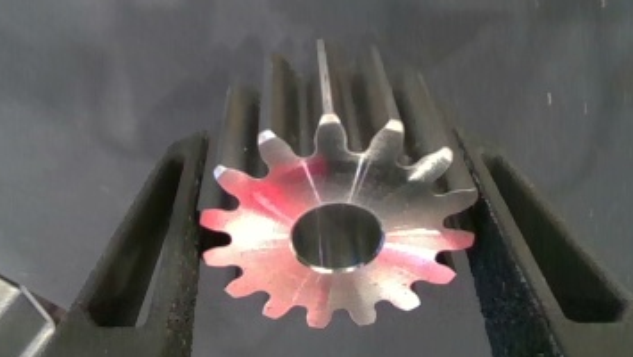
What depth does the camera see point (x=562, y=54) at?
roughly 16.5 centimetres
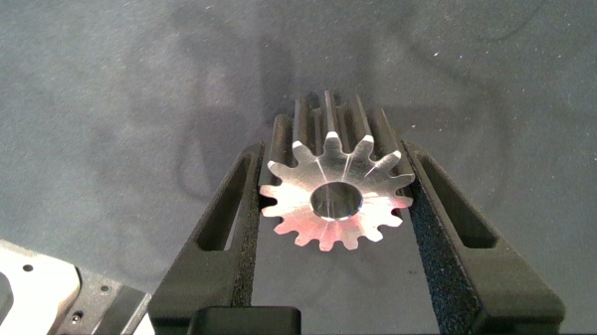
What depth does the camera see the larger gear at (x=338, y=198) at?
roughly 10.7 centimetres
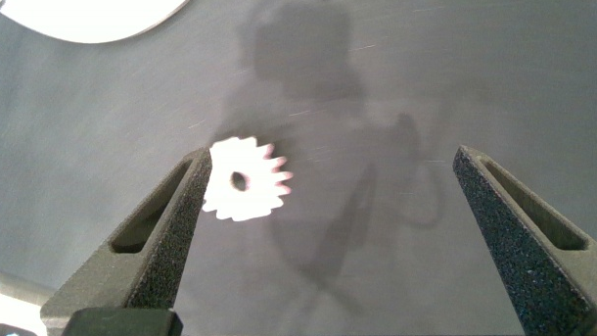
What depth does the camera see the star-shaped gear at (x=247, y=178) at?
roughly 17.9 centimetres
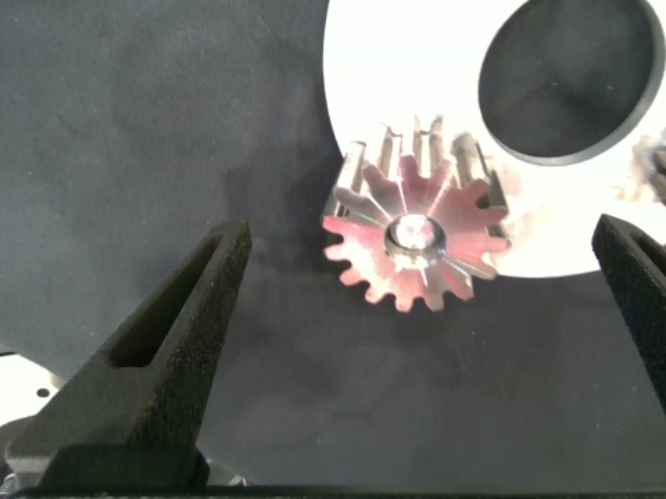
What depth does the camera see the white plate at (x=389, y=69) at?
roughly 12.7 centimetres
